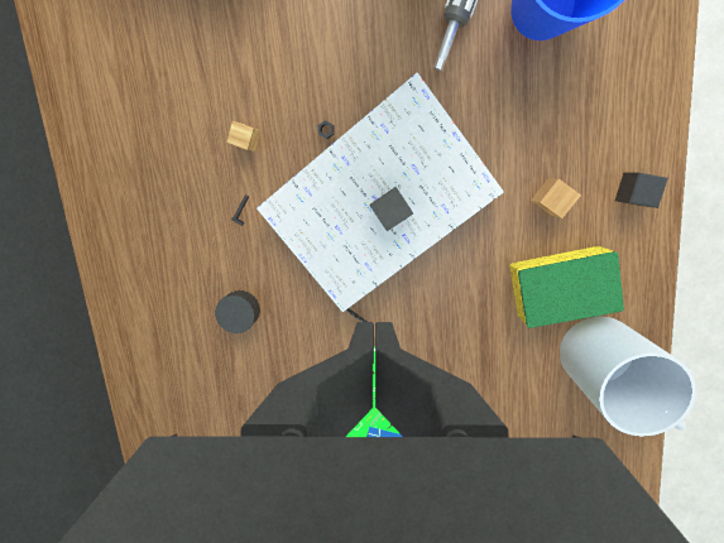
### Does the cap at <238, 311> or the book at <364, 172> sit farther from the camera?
cap

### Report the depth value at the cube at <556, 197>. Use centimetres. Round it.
40

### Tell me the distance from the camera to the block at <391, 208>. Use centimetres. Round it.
38

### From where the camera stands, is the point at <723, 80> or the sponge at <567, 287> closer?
sponge at <567, 287>

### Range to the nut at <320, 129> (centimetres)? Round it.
43

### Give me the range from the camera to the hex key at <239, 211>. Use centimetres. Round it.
46

